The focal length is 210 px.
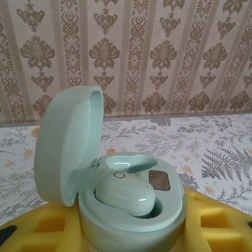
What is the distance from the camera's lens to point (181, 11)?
43.8 cm

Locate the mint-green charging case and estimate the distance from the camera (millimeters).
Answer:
[134, 223], 59 millimeters

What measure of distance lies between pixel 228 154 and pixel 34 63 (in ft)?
1.59

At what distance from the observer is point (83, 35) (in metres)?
0.43

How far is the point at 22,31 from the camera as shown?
404 mm

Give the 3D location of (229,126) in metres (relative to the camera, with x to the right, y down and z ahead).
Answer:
(0.286, 0.001, 0.562)

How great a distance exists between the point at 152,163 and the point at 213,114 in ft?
1.88

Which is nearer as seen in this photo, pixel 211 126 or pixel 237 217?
pixel 237 217

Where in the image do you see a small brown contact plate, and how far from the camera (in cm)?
[158,180], 8.3 cm

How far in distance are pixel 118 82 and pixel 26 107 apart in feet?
0.78

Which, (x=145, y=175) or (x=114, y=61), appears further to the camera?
(x=114, y=61)

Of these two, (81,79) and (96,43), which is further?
(81,79)

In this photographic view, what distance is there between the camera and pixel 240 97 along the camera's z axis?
0.63 meters

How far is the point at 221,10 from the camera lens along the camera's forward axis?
1.489ft

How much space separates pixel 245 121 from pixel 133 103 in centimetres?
33.2

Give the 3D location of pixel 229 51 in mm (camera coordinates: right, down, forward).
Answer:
(266, -192, 520)

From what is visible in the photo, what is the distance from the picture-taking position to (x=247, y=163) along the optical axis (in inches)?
17.94

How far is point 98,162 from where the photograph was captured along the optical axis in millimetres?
97

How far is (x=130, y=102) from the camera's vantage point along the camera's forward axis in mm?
559
